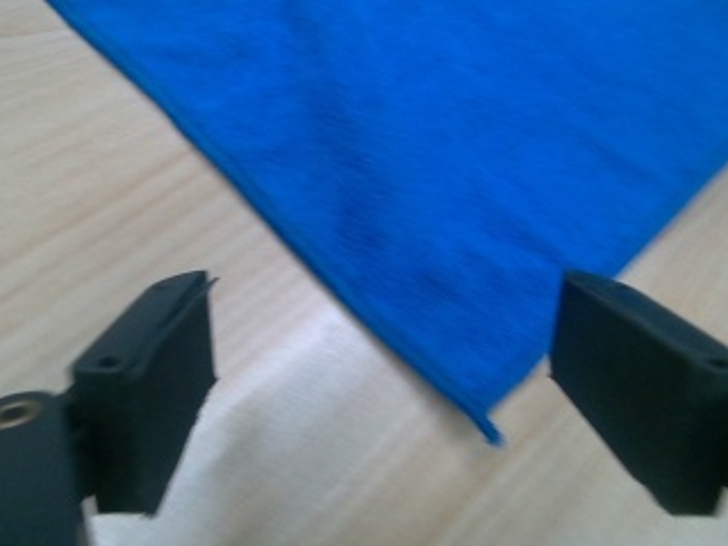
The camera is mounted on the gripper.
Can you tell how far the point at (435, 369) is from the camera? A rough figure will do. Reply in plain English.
Looking through the camera, the point at (435, 369) is about 0.15 m away.
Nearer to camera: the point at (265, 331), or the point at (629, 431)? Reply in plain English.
Between the point at (265, 331) and the point at (629, 431), the one more in the foreground is the point at (629, 431).
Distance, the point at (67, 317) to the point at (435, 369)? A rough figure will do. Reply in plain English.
The direct distance between the point at (67, 317) and the point at (435, 369) works out to 0.11 m.
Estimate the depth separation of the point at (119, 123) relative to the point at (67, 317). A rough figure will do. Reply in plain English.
The difference in camera distance, the point at (119, 123) minus the point at (67, 317), is 0.04 m.
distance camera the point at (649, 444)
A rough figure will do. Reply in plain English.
Relative to the camera, the point at (649, 444) sits at a depth of 0.08 m.
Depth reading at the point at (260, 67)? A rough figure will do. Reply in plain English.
Looking through the camera, the point at (260, 67) is about 0.20 m away.
